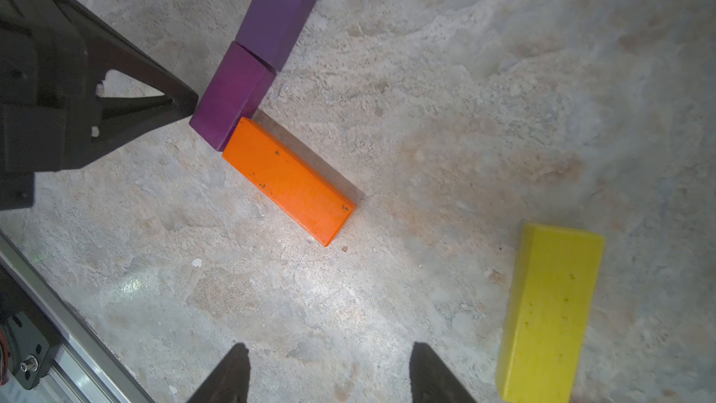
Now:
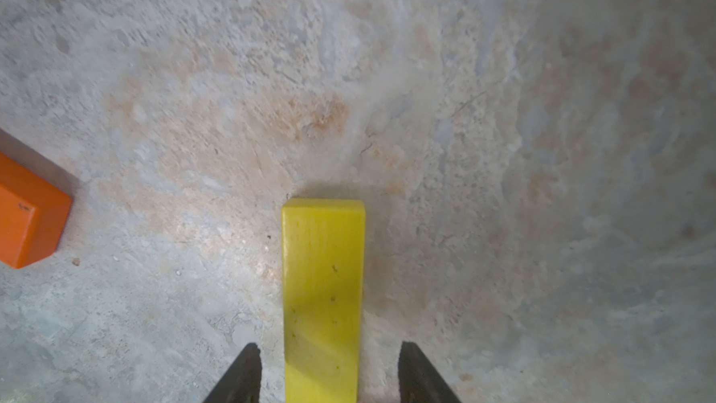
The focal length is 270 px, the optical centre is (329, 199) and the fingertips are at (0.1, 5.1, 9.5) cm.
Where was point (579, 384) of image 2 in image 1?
out of view
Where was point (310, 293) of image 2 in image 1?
[547, 292]
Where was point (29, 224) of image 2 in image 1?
[344, 218]
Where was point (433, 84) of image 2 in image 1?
[661, 152]
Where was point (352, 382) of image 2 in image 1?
[571, 371]
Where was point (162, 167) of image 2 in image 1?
[427, 192]
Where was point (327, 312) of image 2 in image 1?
[559, 309]
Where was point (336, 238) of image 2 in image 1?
[577, 254]
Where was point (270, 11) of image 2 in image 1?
[533, 99]
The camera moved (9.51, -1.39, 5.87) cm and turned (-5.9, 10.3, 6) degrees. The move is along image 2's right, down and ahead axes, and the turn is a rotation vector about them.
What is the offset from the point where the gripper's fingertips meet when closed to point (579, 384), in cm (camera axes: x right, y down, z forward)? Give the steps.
In image 1: out of view, so can't triangulate
Depth by eye ~ 11.6 cm
Right of the camera ~ 10.8 cm
Down from the camera ~ 7.4 cm
Offset = (right, down, depth) - fingertips = (10.8, 7.4, 11.6) - (0.1, 5.1, 9.5) = (10.7, 2.3, 2.1) cm
Between the fingers? no
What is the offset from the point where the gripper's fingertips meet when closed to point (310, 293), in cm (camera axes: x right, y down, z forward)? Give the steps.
In image 1: (547, 292)
Lens distortion: small
With the camera's turn undone = (547, 292) rotated by (5.9, -10.3, -6) degrees = (478, 236)
Parallax in x = 478 - 310 = 168 px
Pixels from centre = 478 - 329 = 149 px
Depth = (focal length * move right - pixels from centre * move ahead) / parallax = (270 * 9.51 - 149 * 5.87) / 168 = (2567.7 - 874.63) / 168 = 1693.07 / 168 = 10.1 cm
Right of the camera ~ -0.7 cm
Down from the camera ~ 3.2 cm
Offset = (right, down, depth) - fingertips = (-0.7, 3.2, 10.1) - (0.1, 5.1, 9.5) = (-0.8, -1.9, 0.6) cm
Between the fingers? maybe
